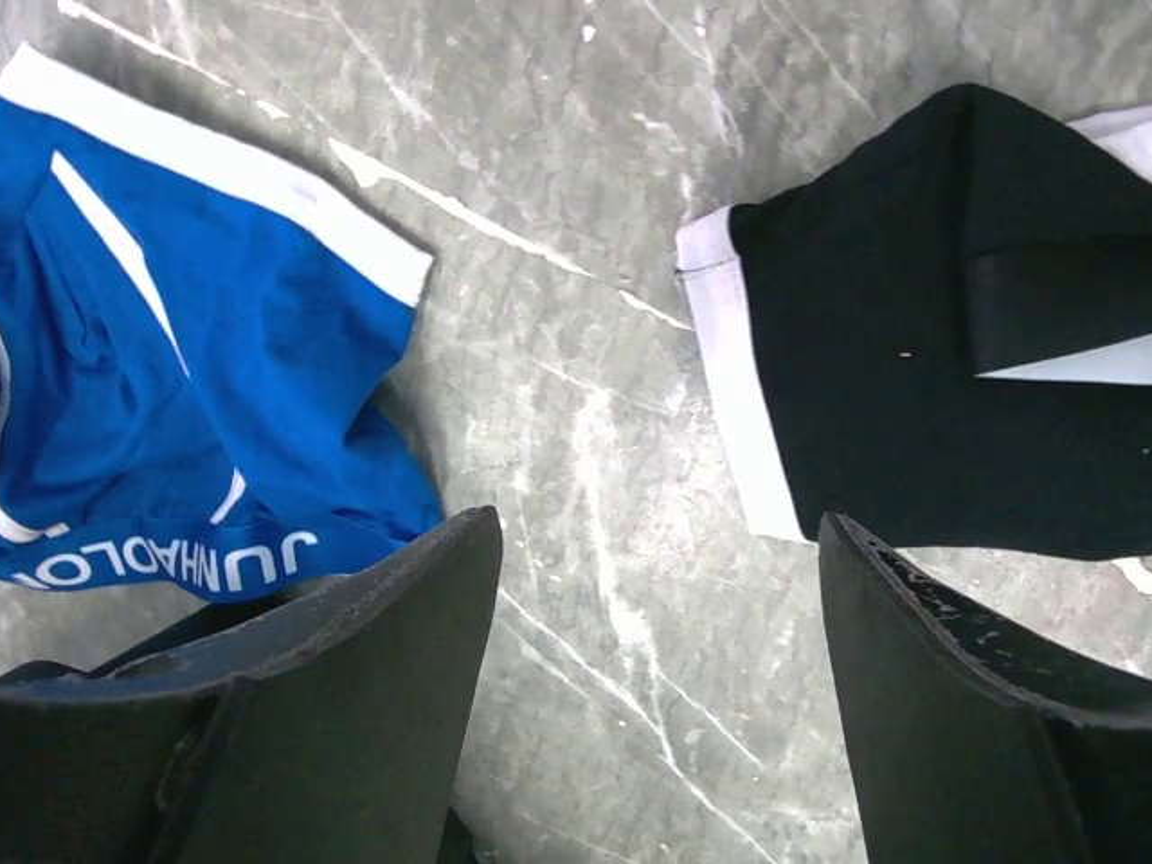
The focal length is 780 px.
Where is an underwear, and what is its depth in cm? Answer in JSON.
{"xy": [173, 297], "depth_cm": 27.5}
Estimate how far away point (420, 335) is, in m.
0.282
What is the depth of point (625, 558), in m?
0.293
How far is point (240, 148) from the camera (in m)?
0.264
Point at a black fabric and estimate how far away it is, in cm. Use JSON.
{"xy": [1059, 468], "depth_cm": 22.2}
